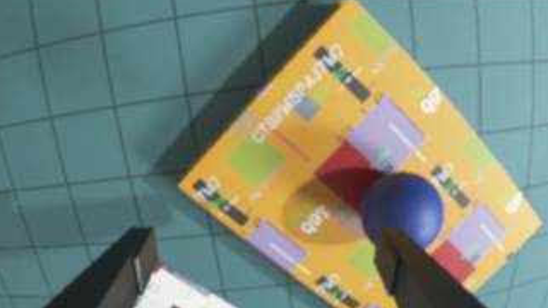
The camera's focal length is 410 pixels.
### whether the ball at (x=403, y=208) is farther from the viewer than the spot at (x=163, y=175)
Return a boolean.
false

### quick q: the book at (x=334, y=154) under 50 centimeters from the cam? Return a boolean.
true

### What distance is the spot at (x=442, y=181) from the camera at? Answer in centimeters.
21.6

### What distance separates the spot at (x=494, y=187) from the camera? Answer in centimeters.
21.9

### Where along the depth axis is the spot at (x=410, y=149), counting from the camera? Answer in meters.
0.209

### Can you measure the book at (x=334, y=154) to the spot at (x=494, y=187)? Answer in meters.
0.102

